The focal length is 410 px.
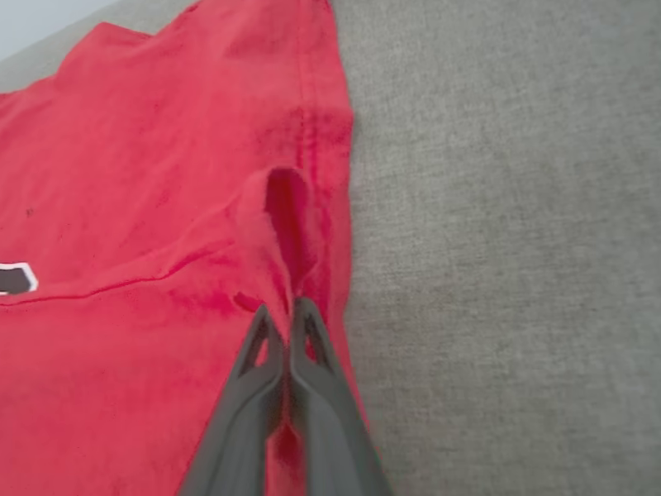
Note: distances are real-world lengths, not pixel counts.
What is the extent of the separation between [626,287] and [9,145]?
0.899 feet

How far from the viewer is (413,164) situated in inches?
5.60

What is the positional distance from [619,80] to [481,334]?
94mm

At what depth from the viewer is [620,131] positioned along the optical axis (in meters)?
0.131

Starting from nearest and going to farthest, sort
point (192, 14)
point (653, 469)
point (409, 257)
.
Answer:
point (653, 469), point (409, 257), point (192, 14)

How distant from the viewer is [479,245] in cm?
12.7

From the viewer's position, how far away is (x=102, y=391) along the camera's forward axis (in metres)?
0.130

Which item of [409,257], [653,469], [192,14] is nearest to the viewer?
[653,469]

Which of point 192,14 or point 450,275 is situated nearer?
point 450,275

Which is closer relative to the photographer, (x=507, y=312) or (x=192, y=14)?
(x=507, y=312)

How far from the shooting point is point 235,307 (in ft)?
0.417

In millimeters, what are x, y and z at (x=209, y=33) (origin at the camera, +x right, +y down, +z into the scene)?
(-56, -99, 181)

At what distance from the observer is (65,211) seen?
0.548 ft

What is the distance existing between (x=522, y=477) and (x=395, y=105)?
0.396ft

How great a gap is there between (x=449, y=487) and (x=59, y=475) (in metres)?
0.121

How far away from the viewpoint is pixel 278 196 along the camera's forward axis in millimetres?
127

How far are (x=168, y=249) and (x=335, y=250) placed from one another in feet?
0.195

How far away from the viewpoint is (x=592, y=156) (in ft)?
0.425

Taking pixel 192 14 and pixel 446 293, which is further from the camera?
pixel 192 14

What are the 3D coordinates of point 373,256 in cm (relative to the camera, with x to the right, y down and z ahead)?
(1.3, 0.3, 13.2)

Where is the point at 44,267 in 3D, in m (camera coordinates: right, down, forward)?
(-0.121, 0.008, 0.159)

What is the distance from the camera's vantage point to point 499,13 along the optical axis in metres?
0.162

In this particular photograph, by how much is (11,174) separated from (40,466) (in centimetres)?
14.4
